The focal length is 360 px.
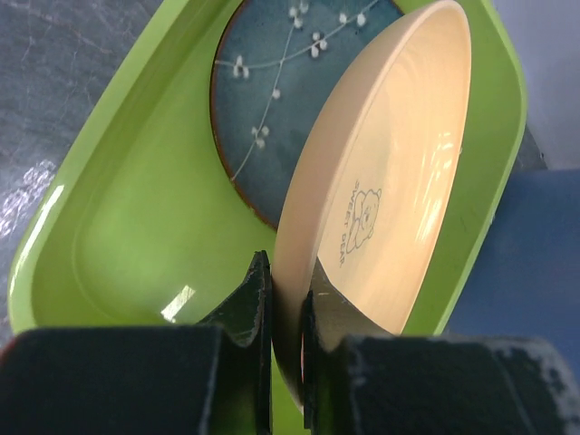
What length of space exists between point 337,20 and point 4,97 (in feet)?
0.759

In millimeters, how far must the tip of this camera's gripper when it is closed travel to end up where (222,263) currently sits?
132

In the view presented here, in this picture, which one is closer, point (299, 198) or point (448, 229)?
point (299, 198)

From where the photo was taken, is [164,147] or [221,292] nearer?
[164,147]

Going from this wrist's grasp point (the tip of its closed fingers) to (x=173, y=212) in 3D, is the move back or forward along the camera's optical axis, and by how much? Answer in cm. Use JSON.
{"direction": "forward", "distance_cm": 9.8}

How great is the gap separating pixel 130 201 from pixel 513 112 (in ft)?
1.045

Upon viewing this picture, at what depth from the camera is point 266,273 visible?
0.122 metres

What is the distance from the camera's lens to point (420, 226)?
25.1 cm

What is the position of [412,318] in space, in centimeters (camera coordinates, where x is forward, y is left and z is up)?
(29.6, -9.8, -8.4)

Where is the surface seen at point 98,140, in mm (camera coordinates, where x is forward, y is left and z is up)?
(154, 86, 34)

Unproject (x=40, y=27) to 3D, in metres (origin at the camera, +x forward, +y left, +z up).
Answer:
(0.204, 0.148, 0.111)

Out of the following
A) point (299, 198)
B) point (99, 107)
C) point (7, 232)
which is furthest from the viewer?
point (7, 232)

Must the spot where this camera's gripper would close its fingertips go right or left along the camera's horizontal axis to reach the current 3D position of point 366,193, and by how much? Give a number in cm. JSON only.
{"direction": "right", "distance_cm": 4.0}

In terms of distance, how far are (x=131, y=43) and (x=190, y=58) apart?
0.121 ft

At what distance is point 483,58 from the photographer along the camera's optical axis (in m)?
0.298

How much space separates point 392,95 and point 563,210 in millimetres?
190

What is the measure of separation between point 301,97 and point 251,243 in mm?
121

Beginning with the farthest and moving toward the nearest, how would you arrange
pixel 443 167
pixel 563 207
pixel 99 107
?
pixel 563 207 > pixel 443 167 > pixel 99 107

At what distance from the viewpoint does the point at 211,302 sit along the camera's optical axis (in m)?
0.267

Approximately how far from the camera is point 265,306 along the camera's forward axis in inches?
3.98

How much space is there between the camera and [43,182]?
0.693 feet

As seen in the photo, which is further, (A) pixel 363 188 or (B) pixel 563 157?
(B) pixel 563 157

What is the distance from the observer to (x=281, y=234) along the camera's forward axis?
110 millimetres

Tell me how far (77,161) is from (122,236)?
0.302ft

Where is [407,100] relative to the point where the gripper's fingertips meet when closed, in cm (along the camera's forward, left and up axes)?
(3.9, -6.2, 8.2)

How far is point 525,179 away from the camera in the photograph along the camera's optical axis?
324 mm

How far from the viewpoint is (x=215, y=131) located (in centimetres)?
23.1
